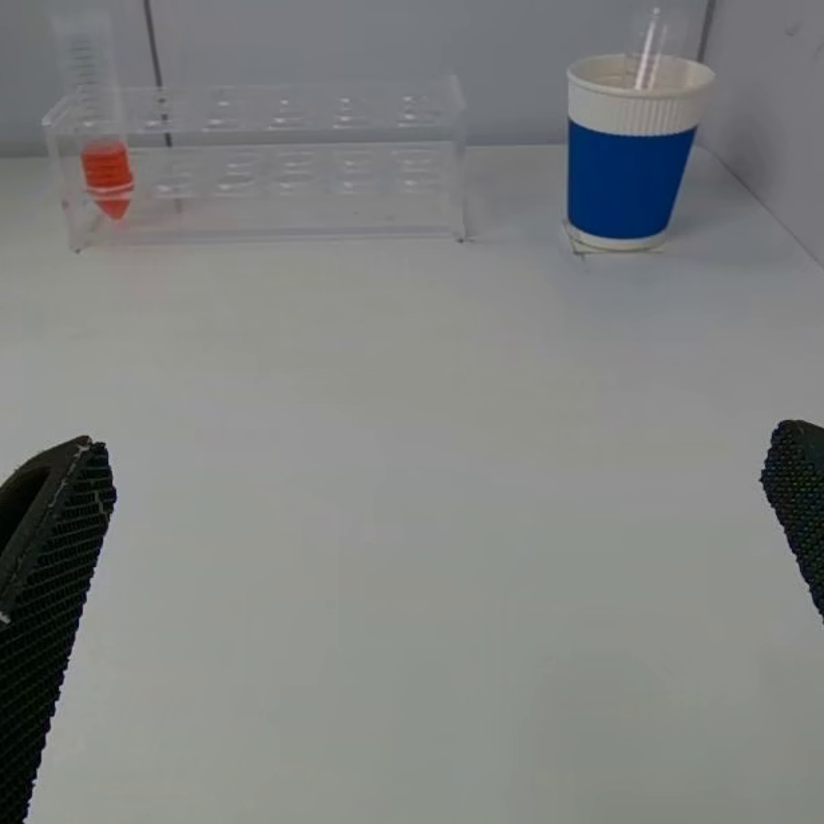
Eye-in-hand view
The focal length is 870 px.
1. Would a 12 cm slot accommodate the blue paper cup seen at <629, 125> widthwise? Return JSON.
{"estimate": true}
